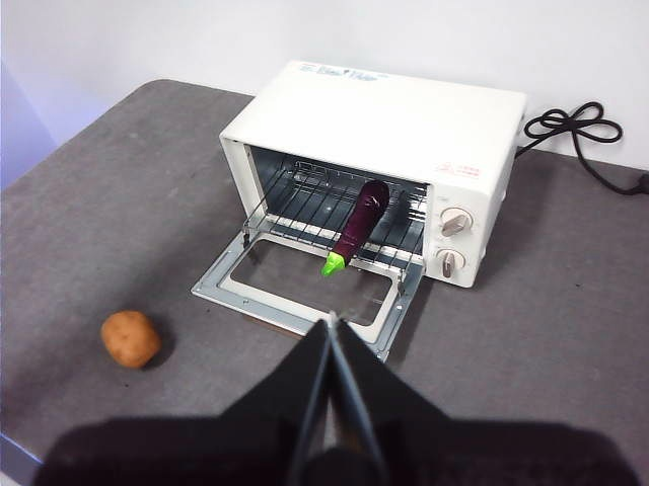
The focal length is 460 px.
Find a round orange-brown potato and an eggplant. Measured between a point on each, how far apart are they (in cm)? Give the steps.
Round orange-brown potato: at (129, 336), depth: about 59.1 cm
Eggplant: at (372, 199), depth: about 62.0 cm
Gap in the image plane: about 36.4 cm
Depth gap = 62.0 - 59.1 = 2.9 cm
Straight-line distance = sqrt(gap in the image plane^2 + depth gap^2) = sqrt(36.4^2 + 2.9^2) = 36.5 cm
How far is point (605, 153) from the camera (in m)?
0.793
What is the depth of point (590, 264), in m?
0.664
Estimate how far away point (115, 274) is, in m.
0.729
